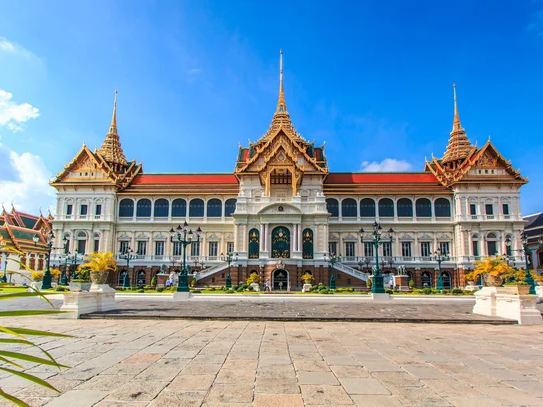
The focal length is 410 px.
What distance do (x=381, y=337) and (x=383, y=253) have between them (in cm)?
3800

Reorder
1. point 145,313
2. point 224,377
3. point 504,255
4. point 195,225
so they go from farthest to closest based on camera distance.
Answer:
1. point 195,225
2. point 504,255
3. point 145,313
4. point 224,377

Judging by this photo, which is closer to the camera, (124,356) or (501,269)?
(124,356)

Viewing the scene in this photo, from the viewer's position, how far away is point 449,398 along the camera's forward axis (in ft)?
18.3

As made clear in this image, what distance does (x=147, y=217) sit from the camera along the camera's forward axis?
51.2m

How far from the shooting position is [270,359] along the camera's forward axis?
7946 mm

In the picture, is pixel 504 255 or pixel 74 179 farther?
pixel 74 179

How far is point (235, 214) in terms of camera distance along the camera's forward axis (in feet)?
148

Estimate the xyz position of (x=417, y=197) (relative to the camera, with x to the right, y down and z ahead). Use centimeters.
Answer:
(1748, -72, 4921)

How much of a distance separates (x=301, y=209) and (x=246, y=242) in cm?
707

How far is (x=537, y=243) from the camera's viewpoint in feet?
176

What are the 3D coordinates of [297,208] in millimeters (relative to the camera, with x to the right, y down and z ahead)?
(2819, 541, 44622)

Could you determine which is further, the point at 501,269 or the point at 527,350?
the point at 501,269

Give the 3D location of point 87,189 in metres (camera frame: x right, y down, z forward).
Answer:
(-22.67, -1.72, 51.25)

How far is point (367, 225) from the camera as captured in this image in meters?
48.8

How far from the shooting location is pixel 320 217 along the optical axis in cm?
4506

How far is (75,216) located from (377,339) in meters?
47.8

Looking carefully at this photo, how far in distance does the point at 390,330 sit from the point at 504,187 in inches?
1677

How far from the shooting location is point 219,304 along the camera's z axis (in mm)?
22071

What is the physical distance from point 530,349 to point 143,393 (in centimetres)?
843

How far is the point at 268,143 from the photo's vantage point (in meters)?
48.4

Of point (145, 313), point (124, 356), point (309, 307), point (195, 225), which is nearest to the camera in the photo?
point (124, 356)

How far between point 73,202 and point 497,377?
5246 cm
